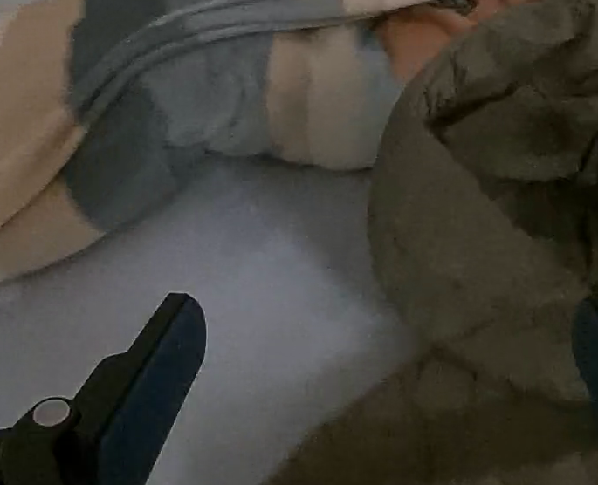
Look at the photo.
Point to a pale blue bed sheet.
(255, 253)
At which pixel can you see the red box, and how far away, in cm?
Red box not visible.
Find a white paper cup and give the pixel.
Not in the image.
